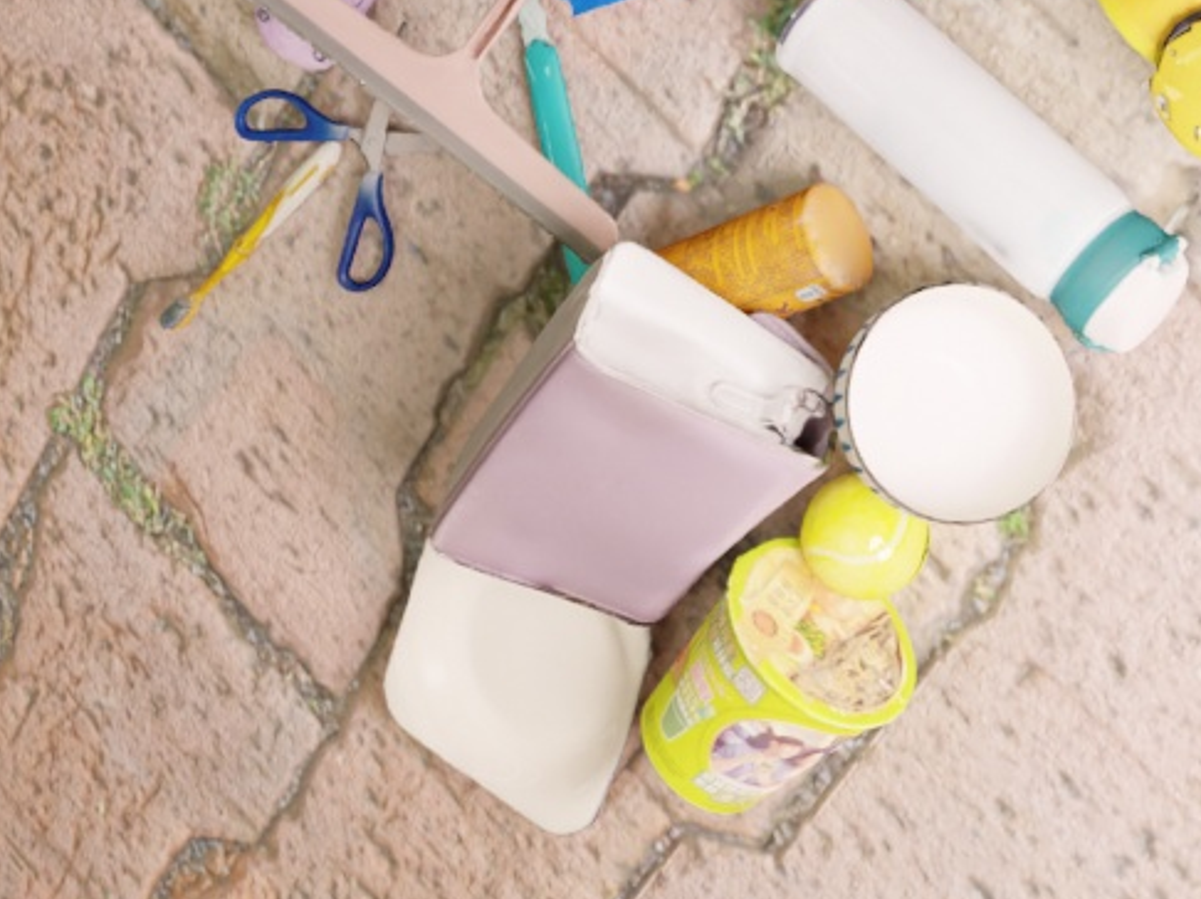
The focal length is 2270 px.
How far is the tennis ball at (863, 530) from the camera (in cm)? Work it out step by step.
Edge pixels: (806, 508), (914, 579)
True size across the view ≈ 6.5 cm
Size in the image = sqrt((914 - 806)^2 + (579 - 508)^2) = 129 px
Distance from the camera = focal length * true size / size in the image = 2270 * 6.5 / 129 = 114.4 cm
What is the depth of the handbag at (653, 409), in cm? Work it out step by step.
Edge pixels: (695, 280), (504, 582)
True size across the view ≈ 18.3 cm
Size in the image = sqrt((695 - 504)^2 + (582 - 280)^2) = 357 px
Distance from the camera = focal length * true size / size in the image = 2270 * 18.3 / 357 = 116.4 cm
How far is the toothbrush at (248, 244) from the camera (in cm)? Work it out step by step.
Edge pixels: (338, 143), (166, 330)
True size across the view ≈ 15.5 cm
Size in the image = sqrt((338 - 166)^2 + (330 - 143)^2) = 254 px
Distance from the camera = focal length * true size / size in the image = 2270 * 15.5 / 254 = 138.5 cm
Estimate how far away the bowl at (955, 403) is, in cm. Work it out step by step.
Edge pixels: (832, 403), (1077, 403)
True size across the view ≈ 11.9 cm
Size in the image = 1077 - 832 = 245 px
Distance from the camera = focal length * true size / size in the image = 2270 * 11.9 / 245 = 110.3 cm
